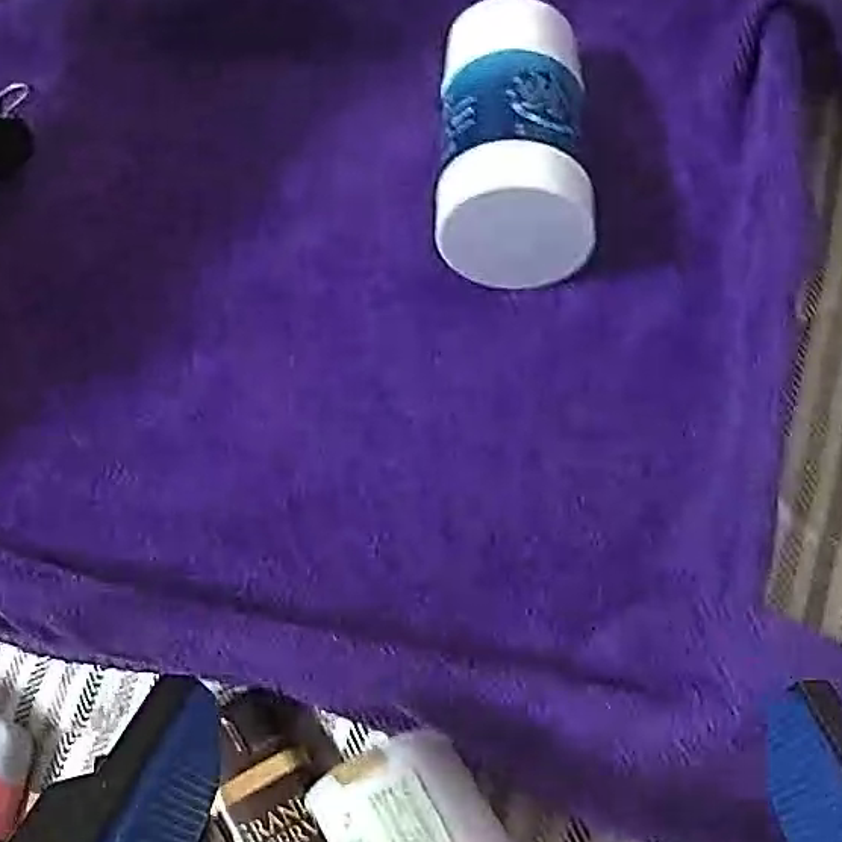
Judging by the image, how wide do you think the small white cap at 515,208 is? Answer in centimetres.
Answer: 3 centimetres
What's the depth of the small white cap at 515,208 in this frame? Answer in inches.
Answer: 8 inches
